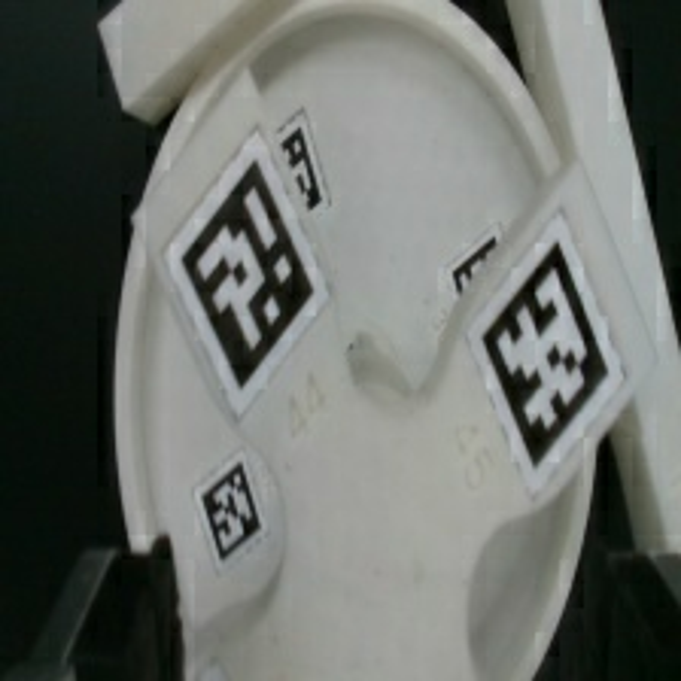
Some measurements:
<question>As seen in the photo, which lies farther from the camera: point column 424, row 86 or point column 472, row 393? Format: JSON</question>
<answer>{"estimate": "point column 424, row 86"}</answer>
<question>What distance is there between point column 563, row 466 and point column 424, row 86? (in m) Format: JSON</question>
<answer>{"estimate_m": 0.127}</answer>
<question>Give me the depth of point column 129, row 329. (in m) Format: JSON</question>
<answer>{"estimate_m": 0.194}</answer>
<question>whats closer to the camera point column 563, row 466 or point column 165, row 156
Format: JSON</question>
<answer>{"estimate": "point column 563, row 466"}</answer>
<question>Who is nearer to the camera, point column 214, row 190 or point column 618, row 494? Format: JSON</question>
<answer>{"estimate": "point column 214, row 190"}</answer>
<question>Measure point column 129, row 329 to point column 618, row 494, straight line. (in m) Format: JSON</question>
<answer>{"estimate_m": 0.215}</answer>
<question>Based on this photo, what's the distance between point column 472, row 393 and point column 165, row 156? (in m) Format: JSON</question>
<answer>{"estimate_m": 0.142}</answer>
